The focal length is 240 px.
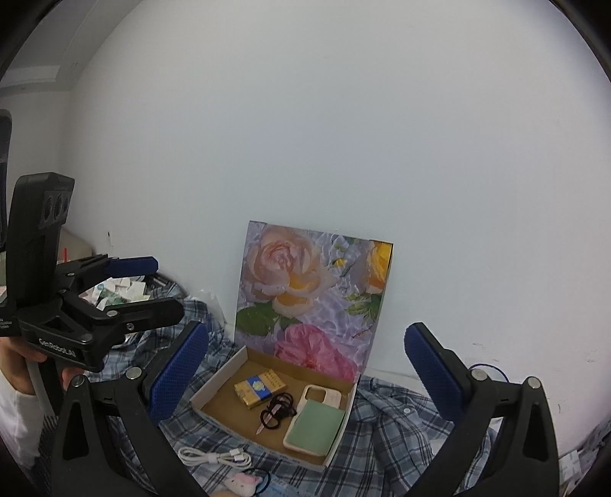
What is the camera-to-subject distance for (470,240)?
1.131ft

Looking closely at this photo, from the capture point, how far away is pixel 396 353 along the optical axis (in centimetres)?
44.5

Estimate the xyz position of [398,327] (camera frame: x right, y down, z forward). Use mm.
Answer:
(188, 145, 432)

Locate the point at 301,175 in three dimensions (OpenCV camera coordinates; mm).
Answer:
(-8, -152, 431)

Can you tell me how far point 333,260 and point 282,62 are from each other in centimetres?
44.0

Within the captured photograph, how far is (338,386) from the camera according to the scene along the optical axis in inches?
15.27

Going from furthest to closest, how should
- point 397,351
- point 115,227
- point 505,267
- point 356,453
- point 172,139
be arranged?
1. point 115,227
2. point 172,139
3. point 397,351
4. point 505,267
5. point 356,453

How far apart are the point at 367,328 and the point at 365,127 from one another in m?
0.356

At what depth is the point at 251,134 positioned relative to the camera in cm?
44.8

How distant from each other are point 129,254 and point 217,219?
21.76 inches

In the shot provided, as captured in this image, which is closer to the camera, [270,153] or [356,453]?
[356,453]

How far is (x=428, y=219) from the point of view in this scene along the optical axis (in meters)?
0.366

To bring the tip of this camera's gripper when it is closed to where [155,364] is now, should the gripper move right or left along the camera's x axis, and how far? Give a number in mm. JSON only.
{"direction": "left", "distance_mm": 58}

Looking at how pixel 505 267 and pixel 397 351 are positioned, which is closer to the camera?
pixel 505 267

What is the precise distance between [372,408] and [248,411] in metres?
0.219

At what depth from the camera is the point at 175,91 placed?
50.0 centimetres

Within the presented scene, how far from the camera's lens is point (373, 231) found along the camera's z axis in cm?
40.7

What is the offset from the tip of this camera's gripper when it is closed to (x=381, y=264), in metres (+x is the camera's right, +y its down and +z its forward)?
(0.126, -0.021, 0.253)

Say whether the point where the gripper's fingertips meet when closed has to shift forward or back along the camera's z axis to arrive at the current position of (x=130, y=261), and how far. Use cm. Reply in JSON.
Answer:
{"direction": "forward", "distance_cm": 5.3}

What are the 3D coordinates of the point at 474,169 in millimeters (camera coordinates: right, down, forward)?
(296, -150, 312)

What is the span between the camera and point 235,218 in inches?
20.03

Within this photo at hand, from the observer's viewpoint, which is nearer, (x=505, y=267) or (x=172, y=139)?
(x=505, y=267)

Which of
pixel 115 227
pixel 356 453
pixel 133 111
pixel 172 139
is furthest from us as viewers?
pixel 115 227

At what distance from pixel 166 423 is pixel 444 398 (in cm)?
40.4

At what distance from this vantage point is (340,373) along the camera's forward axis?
1.338 feet

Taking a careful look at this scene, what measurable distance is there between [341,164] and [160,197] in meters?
0.547

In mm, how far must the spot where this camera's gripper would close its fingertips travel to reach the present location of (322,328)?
311
